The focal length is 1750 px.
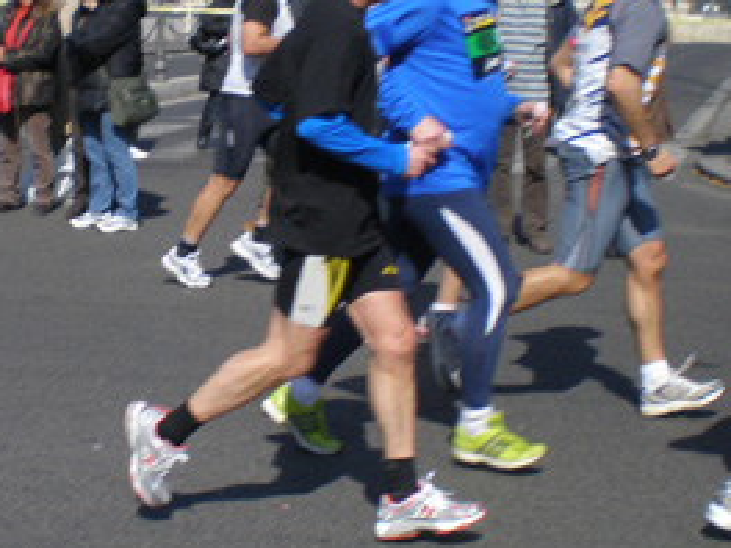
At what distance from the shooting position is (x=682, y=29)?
63.9 m

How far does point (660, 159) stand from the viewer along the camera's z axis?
21.7 feet

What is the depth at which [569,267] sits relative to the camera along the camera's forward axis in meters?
6.89

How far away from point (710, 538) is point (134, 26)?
759cm

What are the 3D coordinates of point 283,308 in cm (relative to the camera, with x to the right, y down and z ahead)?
(-24, 10, 514)

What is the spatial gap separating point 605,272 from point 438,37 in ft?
17.2

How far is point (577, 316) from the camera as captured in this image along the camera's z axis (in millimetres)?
8940

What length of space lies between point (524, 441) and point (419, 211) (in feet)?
3.04

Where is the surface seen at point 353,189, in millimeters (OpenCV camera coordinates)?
(-37, -243, 5062)

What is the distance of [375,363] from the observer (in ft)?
16.7

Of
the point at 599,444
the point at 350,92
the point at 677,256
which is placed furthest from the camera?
the point at 677,256

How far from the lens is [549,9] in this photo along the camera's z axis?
10.3 meters

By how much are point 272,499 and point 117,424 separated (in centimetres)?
111

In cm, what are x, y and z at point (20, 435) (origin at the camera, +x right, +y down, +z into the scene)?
(-124, 59, 622)

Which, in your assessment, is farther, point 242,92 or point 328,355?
point 242,92

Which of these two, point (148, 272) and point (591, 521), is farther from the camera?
point (148, 272)

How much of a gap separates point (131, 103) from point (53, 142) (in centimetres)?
162

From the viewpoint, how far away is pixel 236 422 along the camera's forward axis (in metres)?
6.60

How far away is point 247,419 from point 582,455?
4.24ft

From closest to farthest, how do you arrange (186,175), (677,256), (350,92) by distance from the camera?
(350,92)
(677,256)
(186,175)

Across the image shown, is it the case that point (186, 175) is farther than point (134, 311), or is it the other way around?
point (186, 175)

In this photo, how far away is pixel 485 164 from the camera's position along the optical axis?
577 centimetres

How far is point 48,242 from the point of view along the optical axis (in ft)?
37.0
